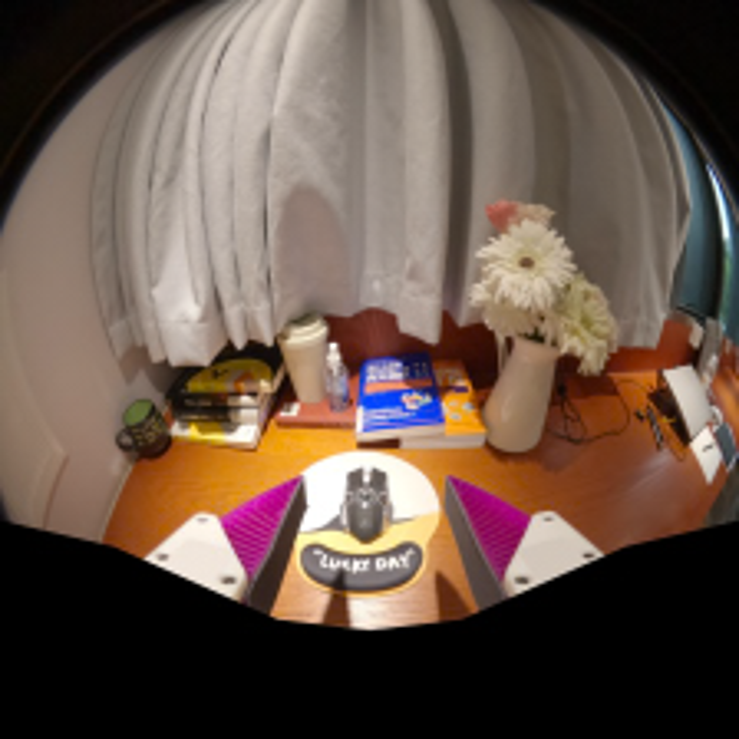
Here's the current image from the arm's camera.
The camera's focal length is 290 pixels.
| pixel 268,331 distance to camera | 41.7cm |
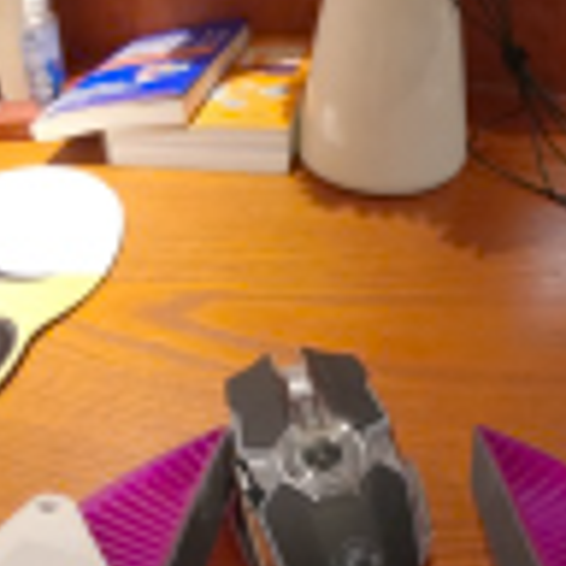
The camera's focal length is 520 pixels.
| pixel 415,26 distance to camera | 28.5cm |
